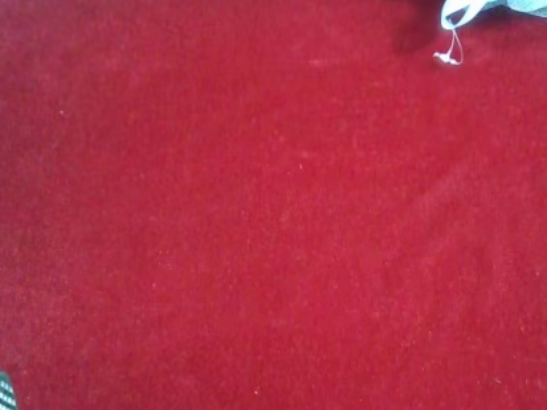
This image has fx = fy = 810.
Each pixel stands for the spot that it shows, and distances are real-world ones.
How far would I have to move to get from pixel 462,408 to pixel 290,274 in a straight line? About 107 millimeters
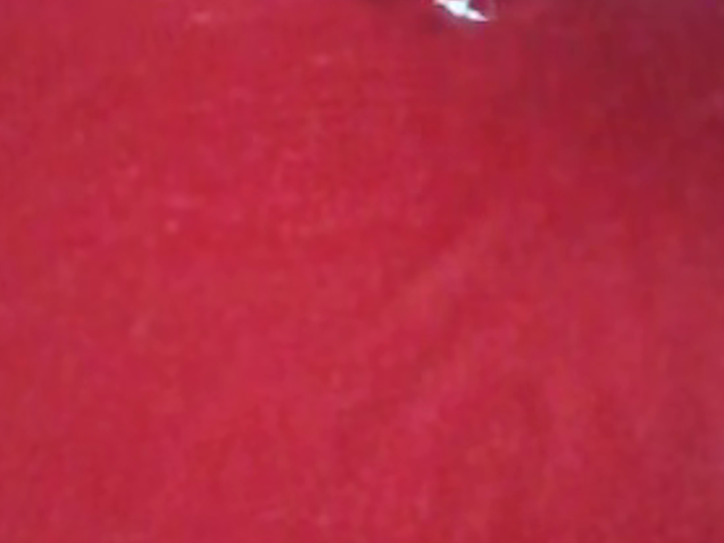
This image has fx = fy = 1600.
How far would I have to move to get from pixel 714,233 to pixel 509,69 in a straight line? About 80 millimeters
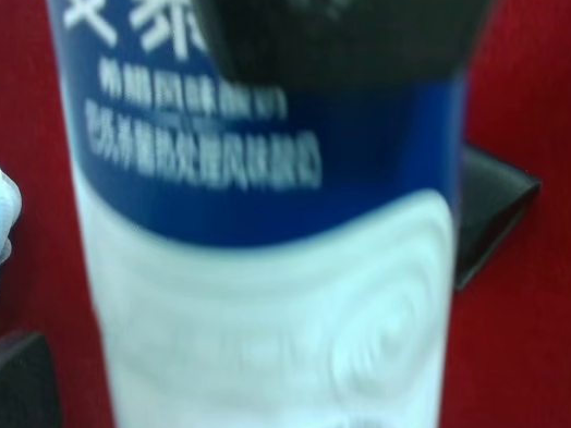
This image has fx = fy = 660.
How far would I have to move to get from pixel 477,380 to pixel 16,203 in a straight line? About 282 millimeters
